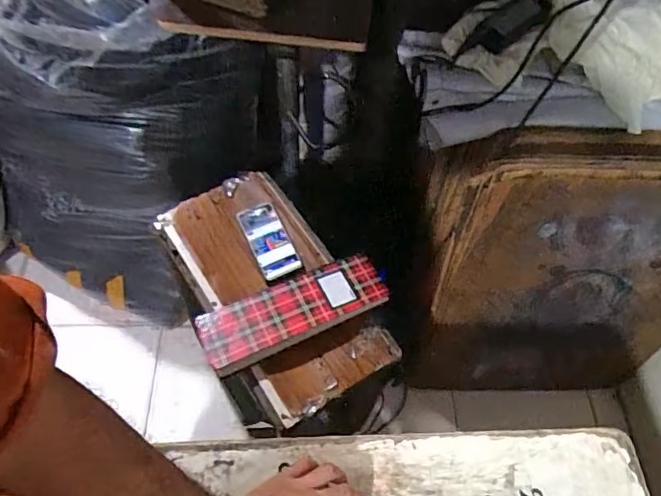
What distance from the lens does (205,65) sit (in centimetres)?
122.4

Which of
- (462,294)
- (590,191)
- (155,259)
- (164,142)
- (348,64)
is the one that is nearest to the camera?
(590,191)

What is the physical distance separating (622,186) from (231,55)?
87.5cm

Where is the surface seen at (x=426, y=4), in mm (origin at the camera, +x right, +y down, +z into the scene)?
(223, -563, 1189)

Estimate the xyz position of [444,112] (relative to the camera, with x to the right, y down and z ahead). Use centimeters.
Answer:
(20.1, -23.8, 90.3)

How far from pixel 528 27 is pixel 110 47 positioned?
795 mm

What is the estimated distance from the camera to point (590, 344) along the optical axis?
4.138 ft

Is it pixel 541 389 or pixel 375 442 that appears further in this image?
pixel 541 389

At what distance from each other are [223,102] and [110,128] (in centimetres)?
26.5

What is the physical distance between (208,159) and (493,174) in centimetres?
73.9

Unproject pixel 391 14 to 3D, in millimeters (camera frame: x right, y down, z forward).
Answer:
(154, -585, 1294)

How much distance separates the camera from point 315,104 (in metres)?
1.708

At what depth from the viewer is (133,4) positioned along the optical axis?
1083 mm

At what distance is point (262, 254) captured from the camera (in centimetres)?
97.1

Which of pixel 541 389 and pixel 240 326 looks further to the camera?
pixel 541 389

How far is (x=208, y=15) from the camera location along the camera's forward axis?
105.4cm

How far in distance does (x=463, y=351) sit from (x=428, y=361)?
0.317 feet

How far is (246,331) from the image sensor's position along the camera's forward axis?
0.855 metres

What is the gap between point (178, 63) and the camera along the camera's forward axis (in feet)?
3.810

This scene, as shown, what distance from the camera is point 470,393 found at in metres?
1.450

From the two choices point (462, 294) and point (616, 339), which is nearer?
point (462, 294)

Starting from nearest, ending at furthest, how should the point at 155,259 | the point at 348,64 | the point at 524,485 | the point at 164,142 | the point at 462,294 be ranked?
the point at 524,485
the point at 462,294
the point at 164,142
the point at 155,259
the point at 348,64

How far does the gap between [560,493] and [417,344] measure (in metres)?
0.697
